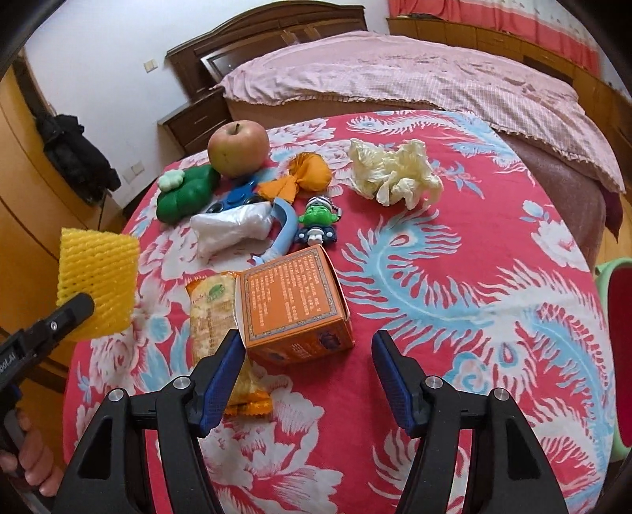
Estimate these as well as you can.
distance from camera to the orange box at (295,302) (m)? 0.109
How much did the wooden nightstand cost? I can't tell from a photo.
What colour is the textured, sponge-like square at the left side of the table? It is yellow.
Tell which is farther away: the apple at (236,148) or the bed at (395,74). bed
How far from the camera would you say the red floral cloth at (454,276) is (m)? 0.139
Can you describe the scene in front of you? I see a bedroom with a table covered by a patterned cloth, holding a pile of assorted items such as fruit, a small box, a snack-like packet and crumpled material. Behind the table there is a bed with a wooden headboard and a nightstand. Black gripper jaws reach in from the bottom, and a hand is visible at the lower left.
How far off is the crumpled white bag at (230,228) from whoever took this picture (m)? 0.184
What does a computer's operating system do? It manages the computer's hardware and lets other programs run on it.
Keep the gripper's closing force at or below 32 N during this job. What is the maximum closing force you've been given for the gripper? The maximum closing force is 32 N.
